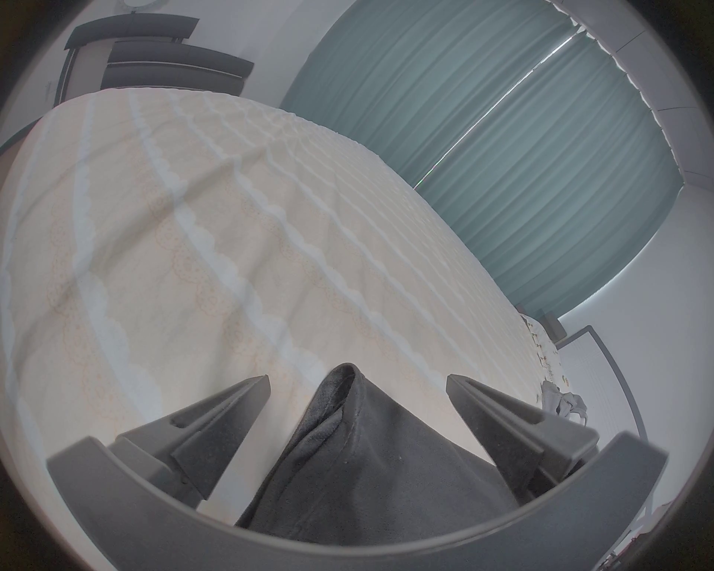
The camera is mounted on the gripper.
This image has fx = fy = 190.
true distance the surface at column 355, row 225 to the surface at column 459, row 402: 22.9 cm.
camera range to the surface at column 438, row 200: 135.2 cm.
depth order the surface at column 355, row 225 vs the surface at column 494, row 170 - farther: The surface at column 494, row 170.
